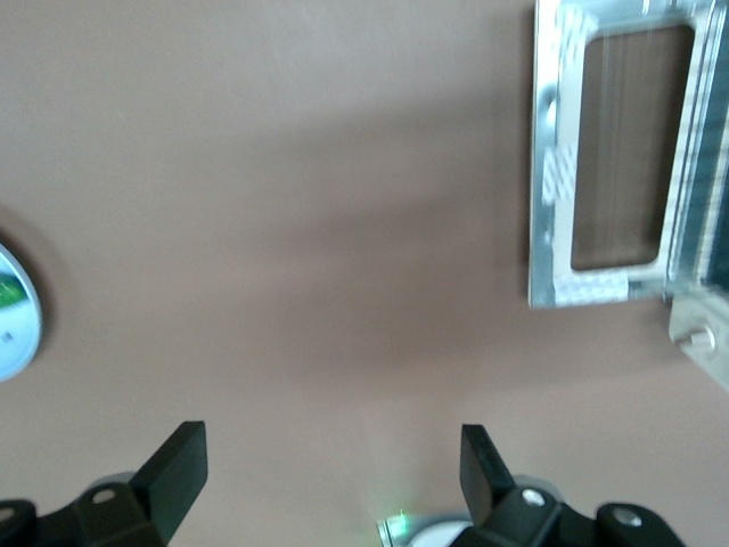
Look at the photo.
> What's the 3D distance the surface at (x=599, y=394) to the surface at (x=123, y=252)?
23.7 inches
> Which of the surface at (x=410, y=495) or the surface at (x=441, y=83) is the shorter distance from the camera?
the surface at (x=441, y=83)
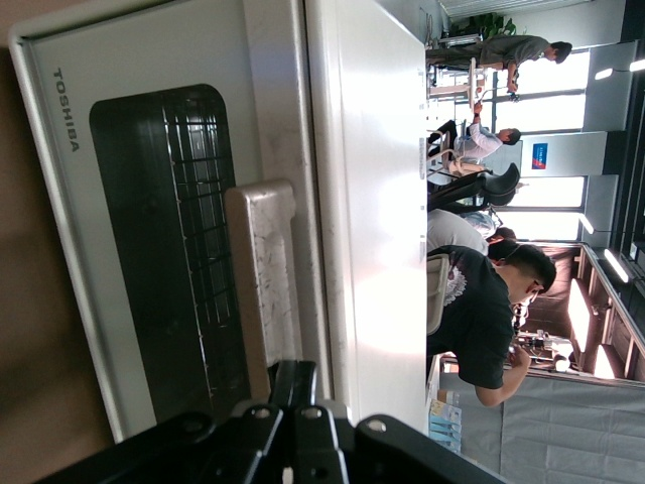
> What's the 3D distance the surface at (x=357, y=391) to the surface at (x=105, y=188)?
7.3 inches
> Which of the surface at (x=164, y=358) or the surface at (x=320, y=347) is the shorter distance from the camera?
the surface at (x=320, y=347)
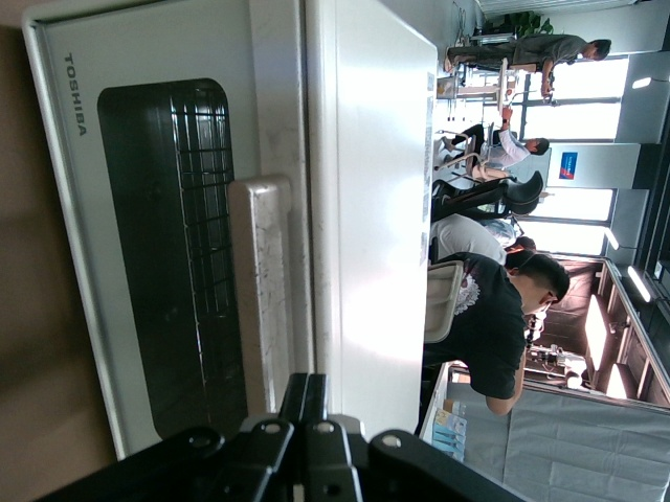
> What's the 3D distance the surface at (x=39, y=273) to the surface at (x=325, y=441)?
10.0 inches
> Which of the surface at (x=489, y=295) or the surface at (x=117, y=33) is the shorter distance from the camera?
the surface at (x=117, y=33)
